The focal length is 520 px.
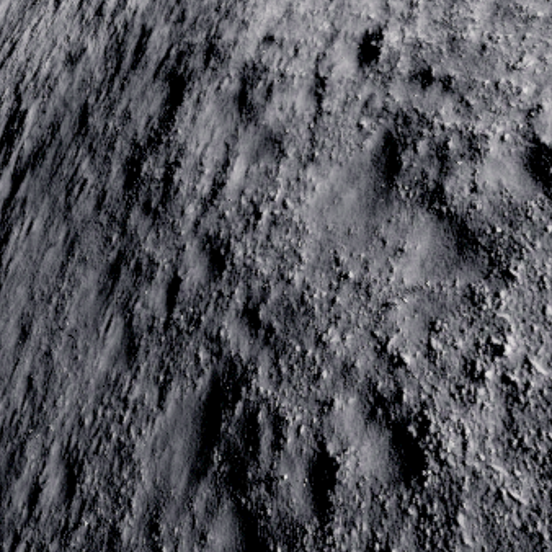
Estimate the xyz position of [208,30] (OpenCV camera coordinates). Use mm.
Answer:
(-1609, -5844, 11742)

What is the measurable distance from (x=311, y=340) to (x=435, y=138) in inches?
119

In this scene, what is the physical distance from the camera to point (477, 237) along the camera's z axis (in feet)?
18.6

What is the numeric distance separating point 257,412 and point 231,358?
91cm

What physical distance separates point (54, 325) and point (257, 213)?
5433 mm

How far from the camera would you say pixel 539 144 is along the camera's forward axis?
18.3 ft

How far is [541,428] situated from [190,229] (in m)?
6.19

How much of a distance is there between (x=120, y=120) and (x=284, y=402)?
29.8ft

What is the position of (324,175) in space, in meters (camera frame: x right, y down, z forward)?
(0.71, -1.50, 7.51)

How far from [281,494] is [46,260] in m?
8.62

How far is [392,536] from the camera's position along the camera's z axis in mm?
5229

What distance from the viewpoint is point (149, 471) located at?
25.3 feet

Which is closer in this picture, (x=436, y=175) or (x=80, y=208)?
(x=436, y=175)

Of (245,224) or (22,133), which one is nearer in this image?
(245,224)

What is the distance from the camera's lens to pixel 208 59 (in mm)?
11150

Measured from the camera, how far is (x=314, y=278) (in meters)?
6.90

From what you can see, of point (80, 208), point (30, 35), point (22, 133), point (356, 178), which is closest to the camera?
point (356, 178)

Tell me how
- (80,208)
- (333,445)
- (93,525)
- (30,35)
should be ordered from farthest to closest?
(30,35) > (80,208) > (93,525) > (333,445)

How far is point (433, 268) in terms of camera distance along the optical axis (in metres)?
5.86

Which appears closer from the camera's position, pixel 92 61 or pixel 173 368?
pixel 173 368

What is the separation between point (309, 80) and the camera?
28.2ft

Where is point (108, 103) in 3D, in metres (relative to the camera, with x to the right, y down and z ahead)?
(-4.46, -4.64, 13.54)

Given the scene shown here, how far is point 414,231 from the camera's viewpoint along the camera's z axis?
20.3 feet
